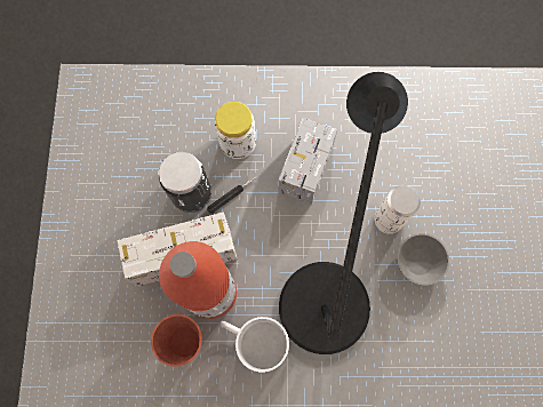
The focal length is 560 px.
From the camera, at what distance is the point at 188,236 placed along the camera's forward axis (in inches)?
35.90

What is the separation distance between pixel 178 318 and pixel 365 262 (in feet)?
1.103

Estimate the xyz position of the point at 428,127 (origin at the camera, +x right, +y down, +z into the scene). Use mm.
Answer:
(299, -145, 1060)

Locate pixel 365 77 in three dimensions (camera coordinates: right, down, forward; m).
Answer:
(0.124, -0.167, 0.739)

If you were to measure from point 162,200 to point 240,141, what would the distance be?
0.189m

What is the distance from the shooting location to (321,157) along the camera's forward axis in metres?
0.967

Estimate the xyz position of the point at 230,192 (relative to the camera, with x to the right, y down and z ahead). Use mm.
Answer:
(-74, -20, 1016)

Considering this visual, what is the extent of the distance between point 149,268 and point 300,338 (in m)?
0.276

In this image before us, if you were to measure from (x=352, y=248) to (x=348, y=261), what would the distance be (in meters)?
0.016

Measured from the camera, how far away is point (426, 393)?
93.3cm

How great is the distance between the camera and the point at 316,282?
3.171 feet

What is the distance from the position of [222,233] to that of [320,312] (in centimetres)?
21.6

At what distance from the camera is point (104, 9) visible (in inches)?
77.87

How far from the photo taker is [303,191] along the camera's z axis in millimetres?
966

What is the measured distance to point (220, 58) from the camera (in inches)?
75.68

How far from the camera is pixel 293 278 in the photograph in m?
0.969

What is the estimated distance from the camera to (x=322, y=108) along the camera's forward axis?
1.073 metres
